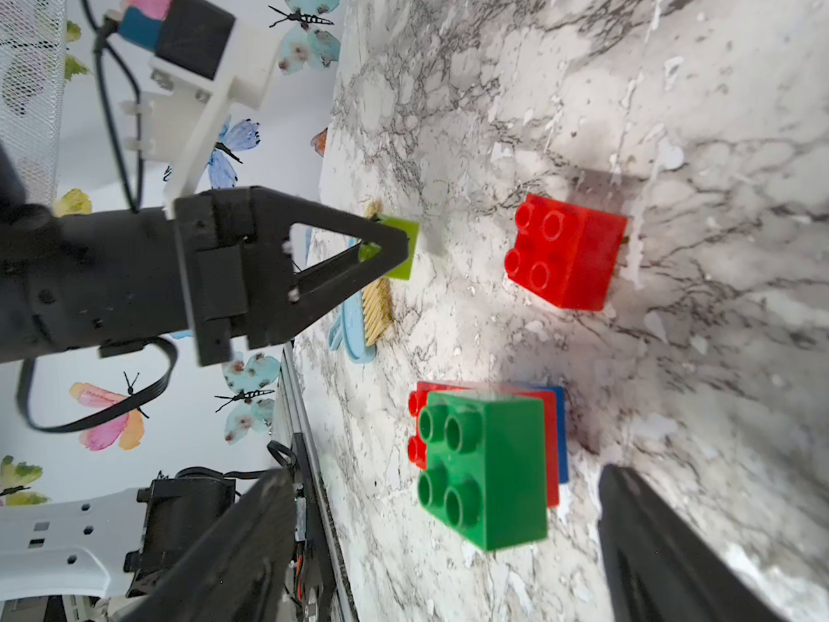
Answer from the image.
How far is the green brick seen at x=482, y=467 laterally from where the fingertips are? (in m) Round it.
Right 0.01 metres.

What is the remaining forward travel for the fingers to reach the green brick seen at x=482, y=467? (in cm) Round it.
1 centimetre.

